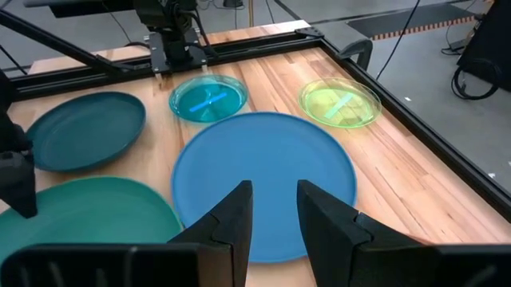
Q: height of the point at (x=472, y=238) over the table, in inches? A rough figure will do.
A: 0 inches
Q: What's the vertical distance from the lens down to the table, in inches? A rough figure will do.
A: 13 inches
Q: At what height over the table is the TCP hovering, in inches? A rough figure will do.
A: 9 inches
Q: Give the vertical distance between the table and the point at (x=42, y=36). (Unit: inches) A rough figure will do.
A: 4 inches
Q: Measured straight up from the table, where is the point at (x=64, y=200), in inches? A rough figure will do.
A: 1 inch
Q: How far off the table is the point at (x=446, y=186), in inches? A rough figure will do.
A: 0 inches
